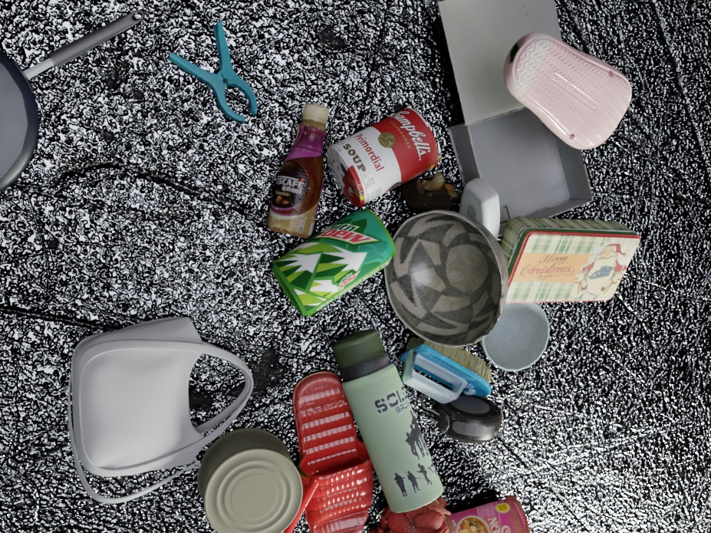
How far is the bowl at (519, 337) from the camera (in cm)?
100.5
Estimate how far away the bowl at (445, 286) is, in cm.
92.4
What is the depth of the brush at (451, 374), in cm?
96.5
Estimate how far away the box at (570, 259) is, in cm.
97.6
